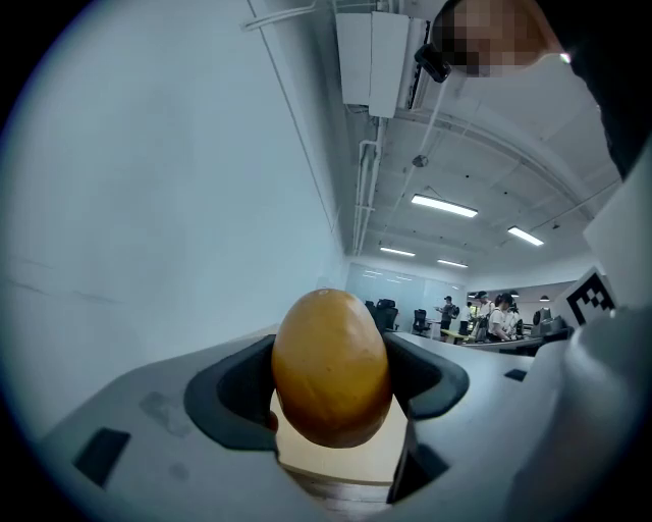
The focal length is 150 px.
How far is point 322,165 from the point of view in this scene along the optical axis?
55.54 inches

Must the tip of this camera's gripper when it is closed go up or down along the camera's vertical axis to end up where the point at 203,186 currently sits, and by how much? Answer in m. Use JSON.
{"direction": "up", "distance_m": 0.289}

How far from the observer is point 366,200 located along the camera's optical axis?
241.4 centimetres

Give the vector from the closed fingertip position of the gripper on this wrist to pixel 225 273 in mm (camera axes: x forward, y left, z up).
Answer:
(464, 441, -6)

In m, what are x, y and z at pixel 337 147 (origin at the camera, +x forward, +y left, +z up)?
(1.774, -0.120, 1.496)

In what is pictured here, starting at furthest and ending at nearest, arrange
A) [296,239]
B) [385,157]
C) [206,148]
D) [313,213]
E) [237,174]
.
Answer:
[385,157], [313,213], [296,239], [237,174], [206,148]

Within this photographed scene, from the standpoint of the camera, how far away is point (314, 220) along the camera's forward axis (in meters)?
1.577

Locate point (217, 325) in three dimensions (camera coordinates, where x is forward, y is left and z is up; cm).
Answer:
(55.7, 48.8, -29.1)

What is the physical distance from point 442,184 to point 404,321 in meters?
4.392

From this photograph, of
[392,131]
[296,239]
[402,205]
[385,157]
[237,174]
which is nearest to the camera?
[237,174]

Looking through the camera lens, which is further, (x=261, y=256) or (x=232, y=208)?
(x=261, y=256)

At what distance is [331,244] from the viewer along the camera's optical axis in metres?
2.742

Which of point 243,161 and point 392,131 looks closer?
point 243,161

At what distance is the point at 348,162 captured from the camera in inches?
85.47

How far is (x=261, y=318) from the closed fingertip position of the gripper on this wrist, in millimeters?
997

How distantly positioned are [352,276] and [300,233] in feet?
14.450

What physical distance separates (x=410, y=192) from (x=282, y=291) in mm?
3144

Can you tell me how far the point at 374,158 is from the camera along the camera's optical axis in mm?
1526

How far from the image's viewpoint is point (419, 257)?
508.6 centimetres

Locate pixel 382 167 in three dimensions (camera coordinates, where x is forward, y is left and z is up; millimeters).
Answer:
(2435, -966, 1653)

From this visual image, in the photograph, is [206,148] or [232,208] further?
[232,208]

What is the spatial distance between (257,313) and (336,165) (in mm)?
2037

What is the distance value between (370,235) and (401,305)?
272.0cm

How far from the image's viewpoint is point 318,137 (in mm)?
1134

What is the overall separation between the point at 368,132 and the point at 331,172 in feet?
2.840

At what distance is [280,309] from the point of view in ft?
3.977

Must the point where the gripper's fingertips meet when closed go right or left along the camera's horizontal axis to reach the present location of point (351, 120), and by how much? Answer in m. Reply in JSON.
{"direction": "right", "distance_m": 0.300}
